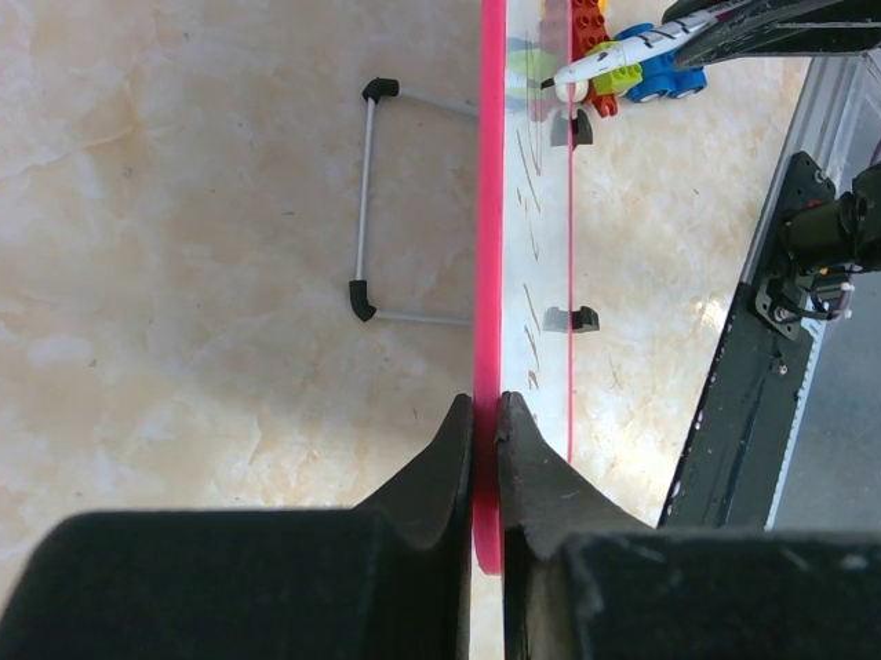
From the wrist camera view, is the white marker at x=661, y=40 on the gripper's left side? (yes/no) No.
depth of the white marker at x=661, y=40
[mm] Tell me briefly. The camera is separated from the white marker at x=661, y=40 by 235 mm.
